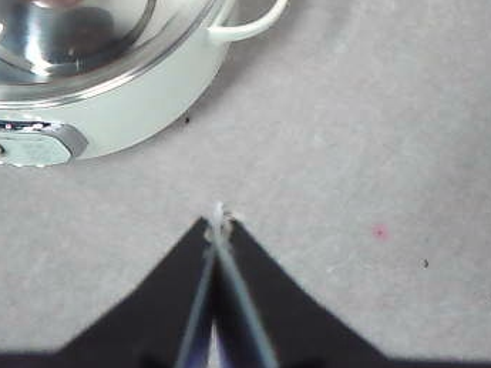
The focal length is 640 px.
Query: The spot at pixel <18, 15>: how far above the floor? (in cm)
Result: ~2.7 centimeters
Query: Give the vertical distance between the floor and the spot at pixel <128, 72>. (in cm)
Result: ~13.1 centimeters
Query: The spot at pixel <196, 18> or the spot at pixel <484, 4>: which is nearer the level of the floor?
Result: the spot at pixel <484, 4>
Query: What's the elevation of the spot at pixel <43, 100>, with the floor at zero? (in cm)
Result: ~13.0 centimeters
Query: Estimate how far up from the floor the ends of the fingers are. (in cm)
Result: ~31.8 centimeters
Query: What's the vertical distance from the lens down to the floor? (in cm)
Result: ~45.3 centimeters
